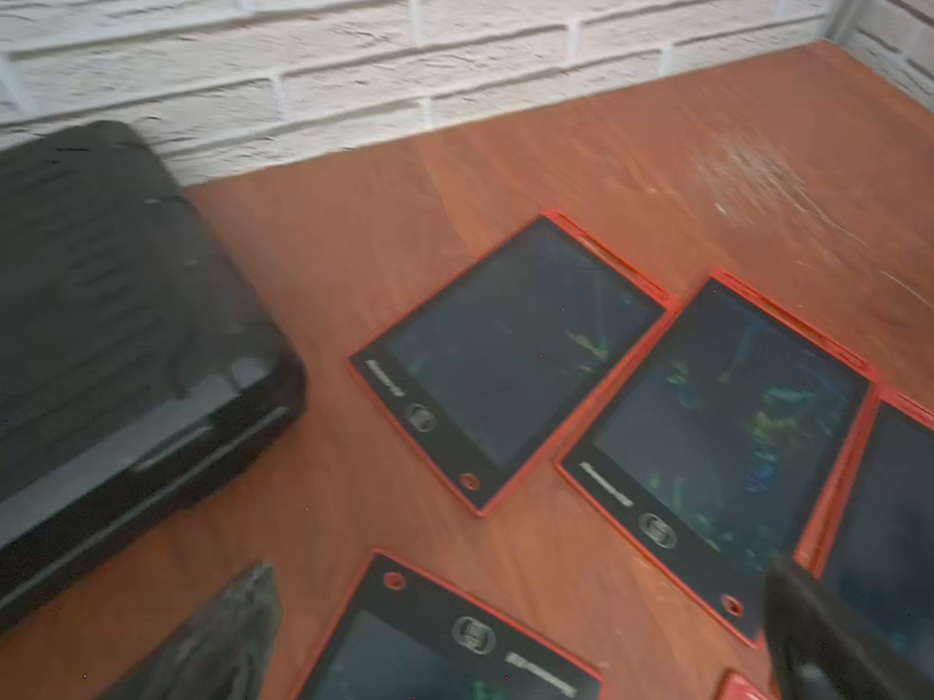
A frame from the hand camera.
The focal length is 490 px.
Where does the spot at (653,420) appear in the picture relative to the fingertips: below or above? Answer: Above.
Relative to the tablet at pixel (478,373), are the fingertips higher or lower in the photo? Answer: Lower.
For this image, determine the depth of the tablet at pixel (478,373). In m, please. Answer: 0.35 m.
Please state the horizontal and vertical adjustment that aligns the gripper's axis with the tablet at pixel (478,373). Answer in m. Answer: Left by 0.03 m, then down by 0.12 m.
